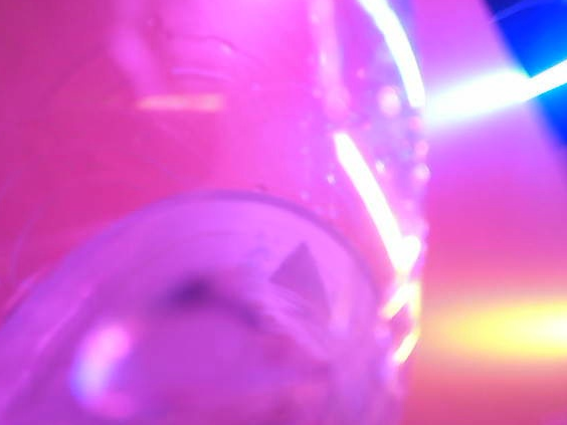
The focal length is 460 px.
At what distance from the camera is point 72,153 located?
25.9 cm

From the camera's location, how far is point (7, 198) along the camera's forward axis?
23.3 centimetres

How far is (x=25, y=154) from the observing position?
24.1 cm

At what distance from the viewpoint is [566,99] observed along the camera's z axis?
935 millimetres

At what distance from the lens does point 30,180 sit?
241 millimetres
